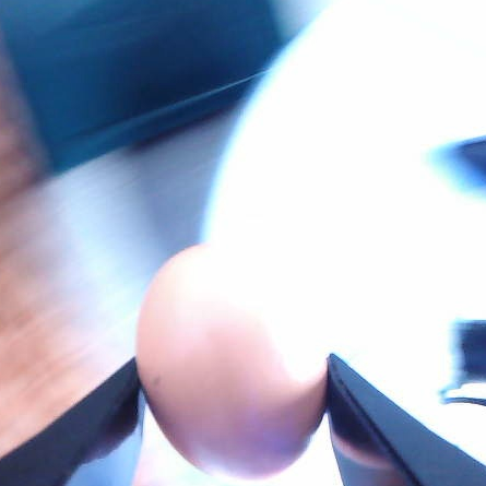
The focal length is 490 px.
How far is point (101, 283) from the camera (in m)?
0.239
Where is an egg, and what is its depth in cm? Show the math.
Position in the image: (232, 375)
Endpoints: (180, 253), (278, 472)
Apparent size = √((278 − 180)² + (472 − 253)²) = 240 px
Physical size ≈ 5.6 cm
Distance = focal length × physical size / apparent size = 490 × 5.6 / 240 = 11.4 cm
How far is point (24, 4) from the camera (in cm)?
22.0
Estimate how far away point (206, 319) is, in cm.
10.8
